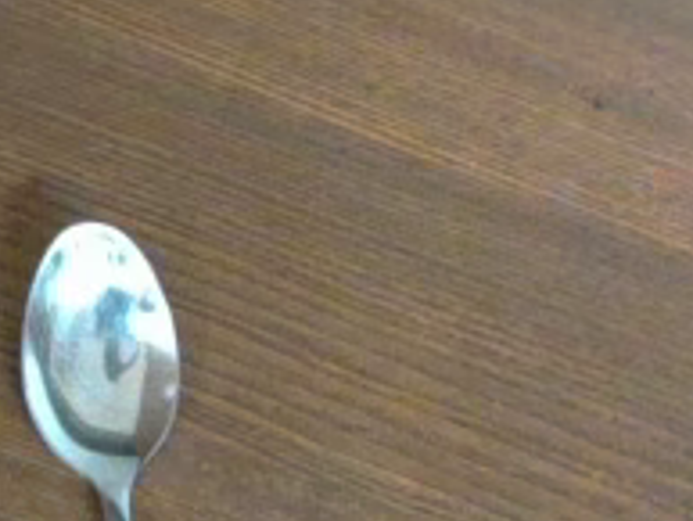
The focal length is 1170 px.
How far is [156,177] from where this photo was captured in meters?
0.336

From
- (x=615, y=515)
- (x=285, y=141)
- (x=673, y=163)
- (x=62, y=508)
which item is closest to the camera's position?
(x=62, y=508)

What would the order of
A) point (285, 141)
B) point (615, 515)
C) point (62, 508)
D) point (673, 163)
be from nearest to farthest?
point (62, 508)
point (615, 515)
point (285, 141)
point (673, 163)

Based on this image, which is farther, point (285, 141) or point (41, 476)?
point (285, 141)

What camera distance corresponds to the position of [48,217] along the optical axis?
32.2 cm

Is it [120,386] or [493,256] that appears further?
[493,256]

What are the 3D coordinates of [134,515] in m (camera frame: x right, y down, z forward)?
(-0.054, 0.065, 0.293)

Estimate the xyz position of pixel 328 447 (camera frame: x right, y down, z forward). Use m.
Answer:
(-0.006, 0.049, 0.315)

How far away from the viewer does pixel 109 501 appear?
291mm

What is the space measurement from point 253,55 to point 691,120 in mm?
137

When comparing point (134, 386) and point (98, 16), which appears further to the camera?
point (98, 16)

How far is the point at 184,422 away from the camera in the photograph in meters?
0.308

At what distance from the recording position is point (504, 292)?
348 mm

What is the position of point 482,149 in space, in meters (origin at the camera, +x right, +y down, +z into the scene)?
(0.039, -0.034, 0.368)

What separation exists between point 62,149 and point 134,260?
2.16 inches

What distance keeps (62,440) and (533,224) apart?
153 mm

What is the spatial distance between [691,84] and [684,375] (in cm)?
10.0

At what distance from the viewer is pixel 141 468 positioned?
29.6 cm

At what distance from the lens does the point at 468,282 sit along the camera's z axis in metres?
0.347

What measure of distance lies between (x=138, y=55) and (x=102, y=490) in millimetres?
136

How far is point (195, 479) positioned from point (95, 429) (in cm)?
3.0

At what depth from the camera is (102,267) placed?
0.961 feet

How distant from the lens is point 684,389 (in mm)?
349
